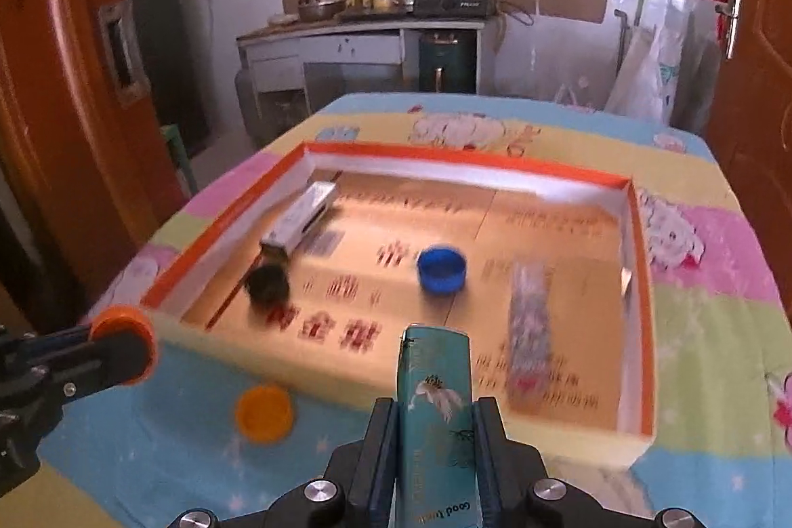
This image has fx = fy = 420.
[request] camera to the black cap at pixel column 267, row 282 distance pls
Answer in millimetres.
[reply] About 255 millimetres from the camera.
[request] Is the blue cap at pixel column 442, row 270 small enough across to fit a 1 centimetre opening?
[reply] no
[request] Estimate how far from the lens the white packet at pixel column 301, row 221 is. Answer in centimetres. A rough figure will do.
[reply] Roughly 29 centimetres.
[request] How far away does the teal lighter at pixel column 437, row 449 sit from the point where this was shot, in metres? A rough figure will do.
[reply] I'd estimate 0.11 metres.
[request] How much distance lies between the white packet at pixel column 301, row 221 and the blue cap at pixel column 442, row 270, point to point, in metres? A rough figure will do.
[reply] About 0.11 metres apart.
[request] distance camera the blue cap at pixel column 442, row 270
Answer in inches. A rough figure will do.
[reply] Around 10 inches.
